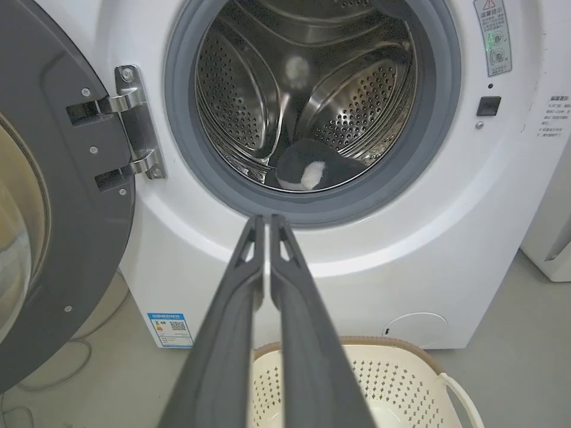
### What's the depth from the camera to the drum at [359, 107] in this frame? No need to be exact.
It's about 719 mm away.

